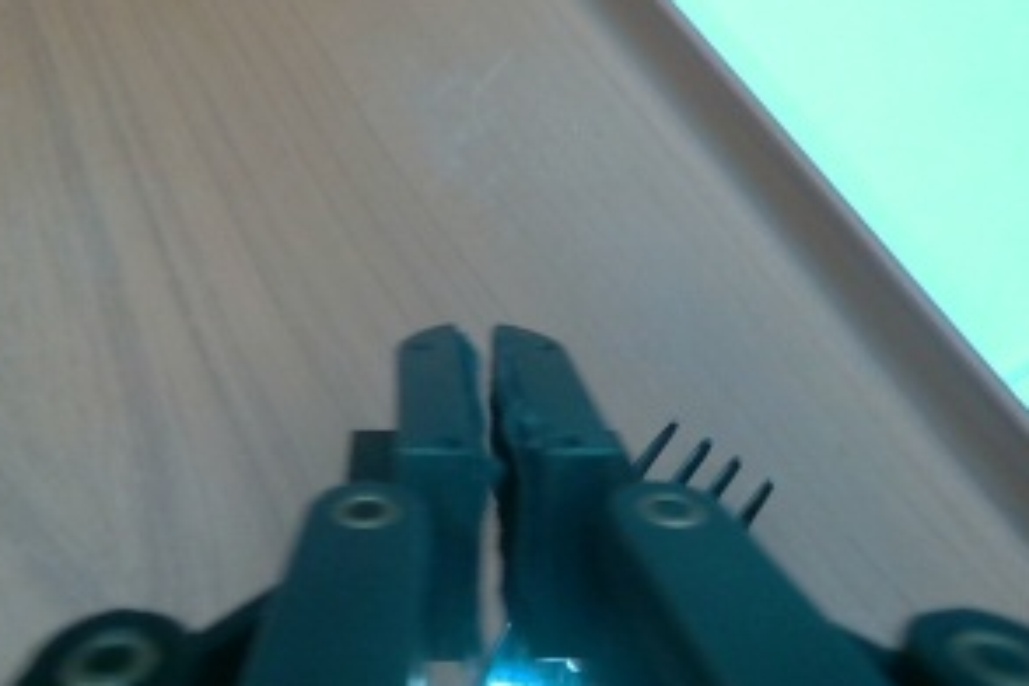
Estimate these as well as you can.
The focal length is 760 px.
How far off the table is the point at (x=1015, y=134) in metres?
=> 0.000m
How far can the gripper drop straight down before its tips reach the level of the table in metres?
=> 0.031m
